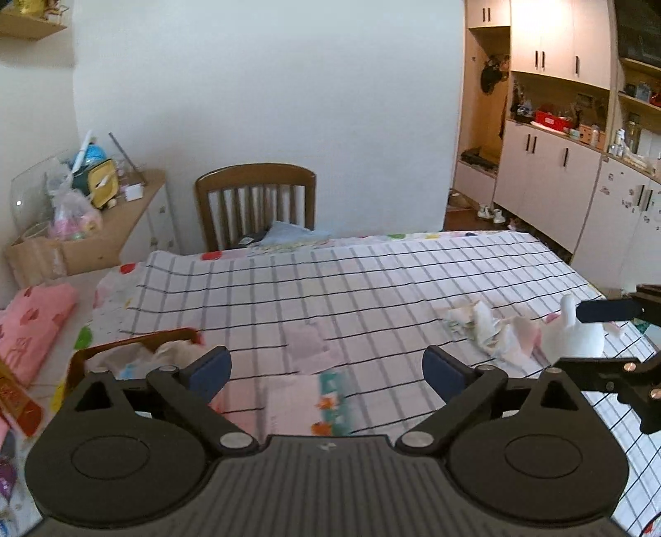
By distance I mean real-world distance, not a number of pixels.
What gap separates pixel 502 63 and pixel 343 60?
2.41m

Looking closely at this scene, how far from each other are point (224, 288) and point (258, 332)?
0.12 meters

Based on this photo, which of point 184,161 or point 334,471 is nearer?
point 334,471

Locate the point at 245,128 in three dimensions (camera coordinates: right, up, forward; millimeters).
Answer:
(-310, 551, 1043)

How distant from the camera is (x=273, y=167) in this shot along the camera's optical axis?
1.05 meters

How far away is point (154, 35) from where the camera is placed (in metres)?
0.73

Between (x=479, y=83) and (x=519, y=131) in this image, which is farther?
(x=479, y=83)

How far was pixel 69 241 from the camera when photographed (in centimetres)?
51.2

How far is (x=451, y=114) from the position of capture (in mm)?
1214

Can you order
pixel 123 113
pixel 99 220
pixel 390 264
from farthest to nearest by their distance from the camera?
1. pixel 123 113
2. pixel 99 220
3. pixel 390 264

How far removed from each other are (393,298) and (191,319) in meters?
0.32

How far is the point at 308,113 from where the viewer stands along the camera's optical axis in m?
1.08

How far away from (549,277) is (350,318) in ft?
1.49

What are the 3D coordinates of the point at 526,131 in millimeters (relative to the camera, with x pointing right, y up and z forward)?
(1621, 1168, 1937)

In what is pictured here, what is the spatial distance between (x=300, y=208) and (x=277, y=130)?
32.0 centimetres

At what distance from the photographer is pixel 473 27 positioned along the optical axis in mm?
2024

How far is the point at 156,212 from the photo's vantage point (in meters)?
0.91

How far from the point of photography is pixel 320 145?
3.817 ft

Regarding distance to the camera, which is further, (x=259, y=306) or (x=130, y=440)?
(x=259, y=306)

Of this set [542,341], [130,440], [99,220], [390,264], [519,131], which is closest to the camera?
[130,440]

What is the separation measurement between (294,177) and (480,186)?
2348mm

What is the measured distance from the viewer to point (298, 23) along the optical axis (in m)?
0.86

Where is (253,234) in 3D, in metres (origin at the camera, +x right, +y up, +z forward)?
(-0.284, 0.155, 1.156)
